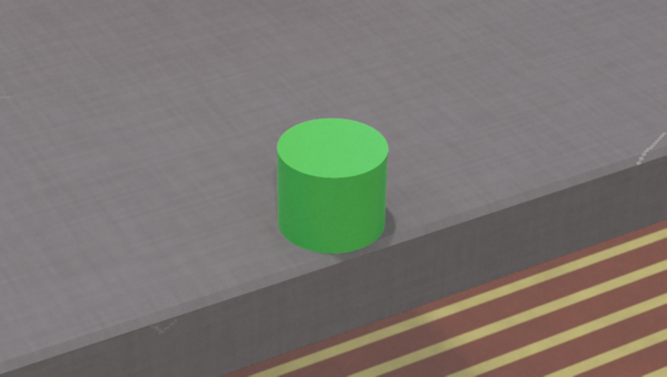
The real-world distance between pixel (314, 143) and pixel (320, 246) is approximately 1.1 in.
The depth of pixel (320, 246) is 16.8 in.
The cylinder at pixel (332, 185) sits 16.3 in from the camera.
